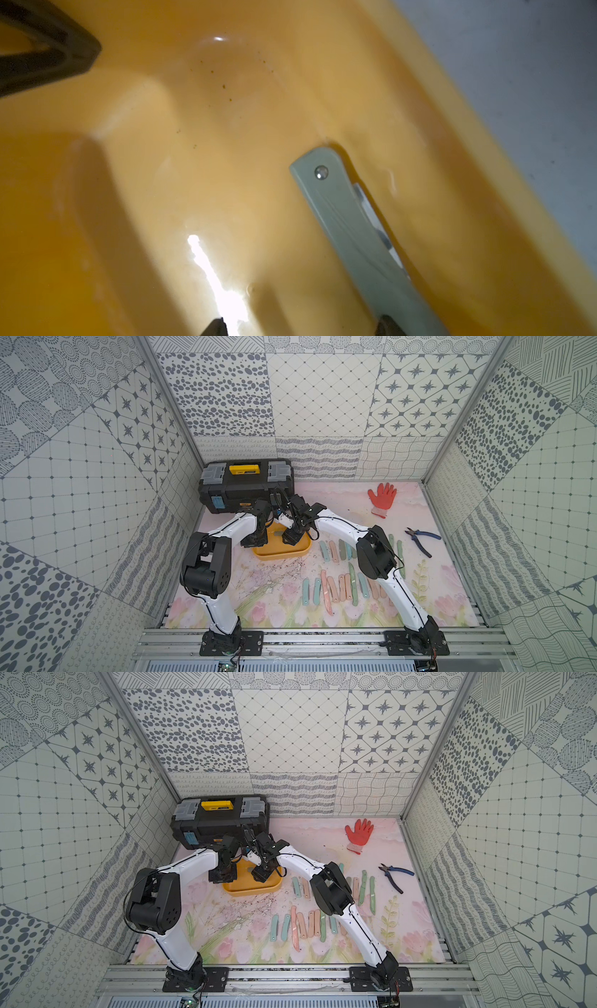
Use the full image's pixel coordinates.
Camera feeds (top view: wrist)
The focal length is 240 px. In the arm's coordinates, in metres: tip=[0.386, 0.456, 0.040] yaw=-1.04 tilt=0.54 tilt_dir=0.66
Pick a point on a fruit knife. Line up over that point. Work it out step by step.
Fruit knife: pixel (363, 246)
Spot straight below the gripper: (302, 315)
Offset right in the picture ≈ 0.027 m
Offset up in the picture ≈ 0.030 m
Picture right, in the arm's axes = (cos(yaw), sin(yaw)) = (cos(-1.04), sin(-1.04)) = (0.506, -0.862)
Picture up, in the arm's axes = (-sin(yaw), cos(yaw)) = (0.862, 0.506)
Move = offset right × picture right + offset up × picture up = 0.027 × (0.506, -0.862) + 0.030 × (0.862, 0.506) = (0.040, -0.008) m
New position = tip + move = (0.386, 0.456) + (0.040, -0.008) = (0.426, 0.448) m
Distance to move = √(0.040² + (-0.008)²) = 0.041 m
Already lined up (within 0.02 m)? 0.041 ≥ 0.02, so no
